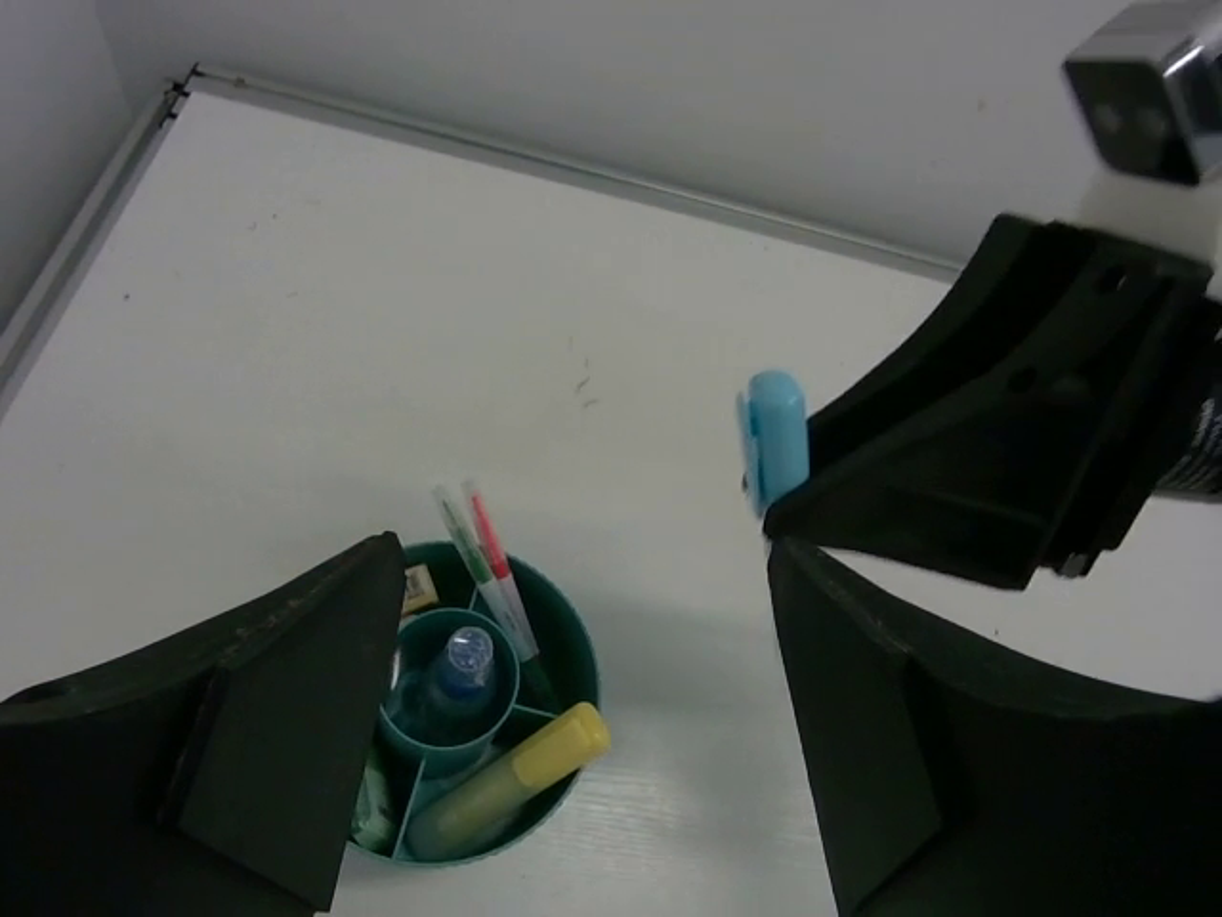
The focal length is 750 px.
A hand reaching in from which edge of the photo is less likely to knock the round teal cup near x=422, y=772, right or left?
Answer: right
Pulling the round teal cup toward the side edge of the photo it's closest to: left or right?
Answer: left
